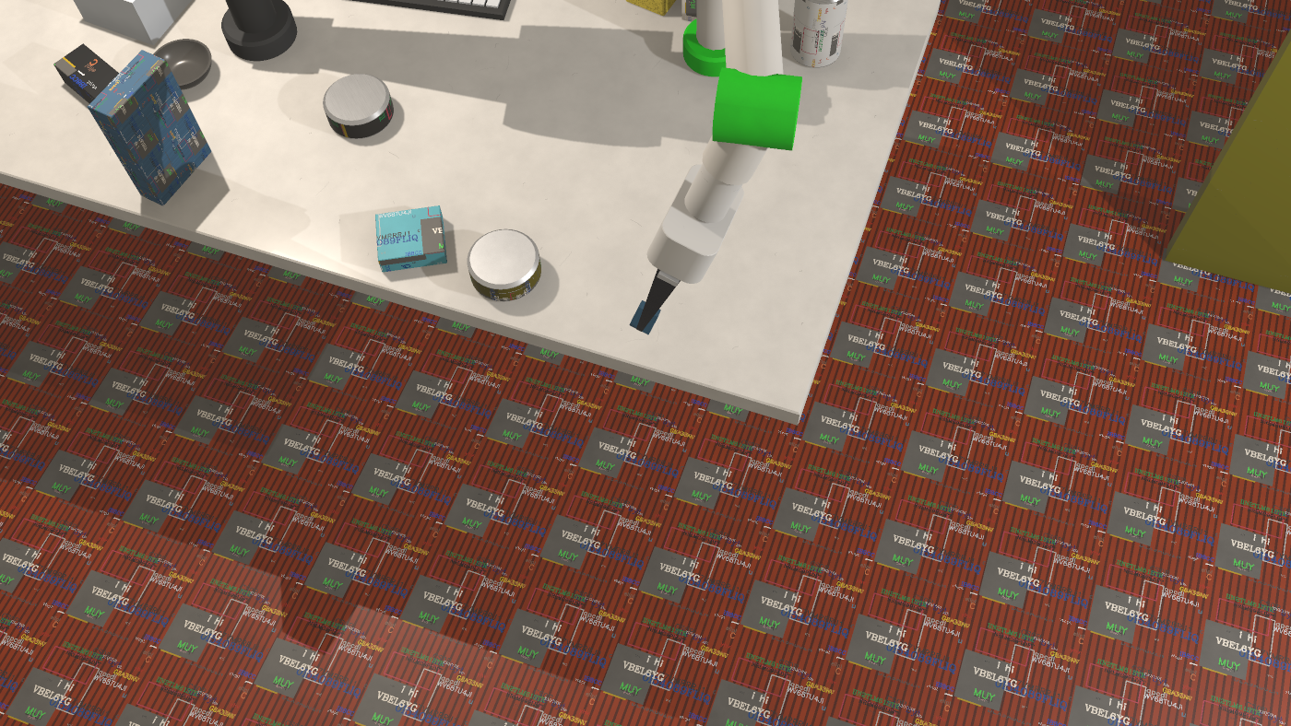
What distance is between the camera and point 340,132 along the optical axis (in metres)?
1.647

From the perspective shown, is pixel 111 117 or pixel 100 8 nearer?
pixel 111 117

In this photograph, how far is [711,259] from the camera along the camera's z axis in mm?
1194

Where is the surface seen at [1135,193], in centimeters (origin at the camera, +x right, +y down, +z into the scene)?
(88.1, -30.4, 233.0)

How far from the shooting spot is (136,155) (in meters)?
1.527

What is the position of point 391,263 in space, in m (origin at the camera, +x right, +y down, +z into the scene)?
(-0.302, -0.119, 1.540)

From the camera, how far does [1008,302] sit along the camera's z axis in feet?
7.299

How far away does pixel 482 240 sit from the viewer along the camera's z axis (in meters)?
1.531

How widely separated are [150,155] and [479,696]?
0.896 metres

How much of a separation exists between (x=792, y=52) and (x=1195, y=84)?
1142 mm

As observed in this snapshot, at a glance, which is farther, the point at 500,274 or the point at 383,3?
the point at 383,3

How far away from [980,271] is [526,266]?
1.040m

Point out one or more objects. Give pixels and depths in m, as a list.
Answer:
- bowl [186,61]: 1.723 m
- can [358,106]: 1.637 m

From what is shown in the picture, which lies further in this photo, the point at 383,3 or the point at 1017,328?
the point at 1017,328

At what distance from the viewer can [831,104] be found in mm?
1664

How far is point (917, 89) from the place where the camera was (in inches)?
96.95

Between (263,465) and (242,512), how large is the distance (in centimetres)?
8.5

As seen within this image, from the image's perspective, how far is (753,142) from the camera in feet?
3.656
